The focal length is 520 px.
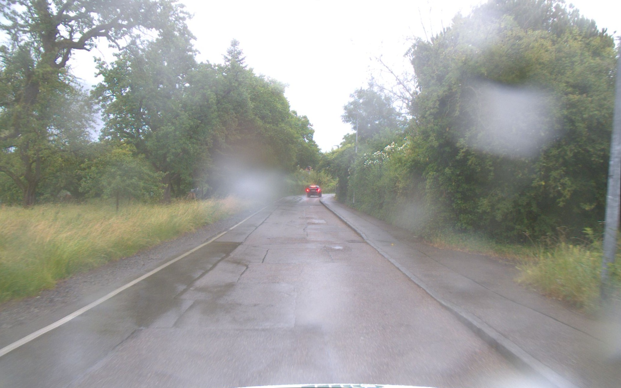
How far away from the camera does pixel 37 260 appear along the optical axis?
8.85 meters

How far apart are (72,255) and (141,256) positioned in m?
2.63

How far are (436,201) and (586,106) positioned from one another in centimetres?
465

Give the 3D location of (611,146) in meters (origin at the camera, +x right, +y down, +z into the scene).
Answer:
(6.81, -0.97, 12.03)

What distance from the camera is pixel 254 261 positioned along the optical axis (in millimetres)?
11303

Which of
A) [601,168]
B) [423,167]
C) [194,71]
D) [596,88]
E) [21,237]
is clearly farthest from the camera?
[194,71]

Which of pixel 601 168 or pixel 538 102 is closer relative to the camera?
pixel 538 102

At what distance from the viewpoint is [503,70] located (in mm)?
12452

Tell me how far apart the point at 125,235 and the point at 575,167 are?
1070 cm

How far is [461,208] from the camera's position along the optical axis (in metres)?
14.7

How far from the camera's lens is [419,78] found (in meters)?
14.6

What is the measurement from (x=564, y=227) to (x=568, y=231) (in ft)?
0.87

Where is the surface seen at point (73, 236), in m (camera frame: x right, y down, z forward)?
(-5.30, 0.96, 11.42)

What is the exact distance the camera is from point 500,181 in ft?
48.1

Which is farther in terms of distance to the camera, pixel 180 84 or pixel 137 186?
pixel 180 84

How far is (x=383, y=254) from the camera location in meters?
12.2

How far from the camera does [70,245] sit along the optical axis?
10.0 meters

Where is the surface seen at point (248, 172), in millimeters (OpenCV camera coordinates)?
(-5103, -1358, 39811)

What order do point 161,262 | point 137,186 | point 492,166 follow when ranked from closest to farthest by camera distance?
point 161,262
point 492,166
point 137,186

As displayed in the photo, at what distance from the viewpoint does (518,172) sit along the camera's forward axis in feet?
44.8

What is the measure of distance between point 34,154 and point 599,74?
30.1m

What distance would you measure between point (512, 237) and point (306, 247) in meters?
5.77

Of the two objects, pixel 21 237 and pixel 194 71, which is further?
pixel 194 71
